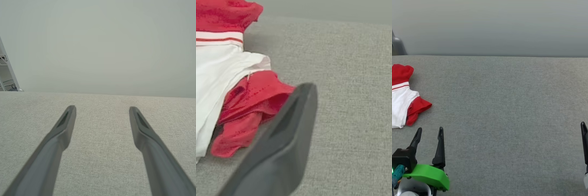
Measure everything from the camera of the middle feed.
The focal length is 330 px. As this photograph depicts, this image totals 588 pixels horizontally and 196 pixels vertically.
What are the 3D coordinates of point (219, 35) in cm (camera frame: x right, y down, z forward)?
(-6.8, -5.9, 32.5)

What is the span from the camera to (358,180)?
232 millimetres

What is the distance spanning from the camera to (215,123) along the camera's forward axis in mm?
252

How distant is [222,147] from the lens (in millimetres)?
247

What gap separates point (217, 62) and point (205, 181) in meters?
0.103

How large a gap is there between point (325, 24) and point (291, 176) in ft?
1.231

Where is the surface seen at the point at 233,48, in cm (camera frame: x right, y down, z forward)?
(-5.5, -4.6, 32.2)

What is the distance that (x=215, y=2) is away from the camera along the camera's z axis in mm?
320

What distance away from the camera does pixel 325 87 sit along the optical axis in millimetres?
312

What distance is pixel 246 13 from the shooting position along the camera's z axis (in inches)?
13.28

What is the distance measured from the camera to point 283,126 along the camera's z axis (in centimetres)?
9.0

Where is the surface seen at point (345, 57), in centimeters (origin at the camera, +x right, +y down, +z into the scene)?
(5.5, -4.4, 35.3)

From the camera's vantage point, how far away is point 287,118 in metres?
0.092

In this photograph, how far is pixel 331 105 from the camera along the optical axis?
11.48 inches
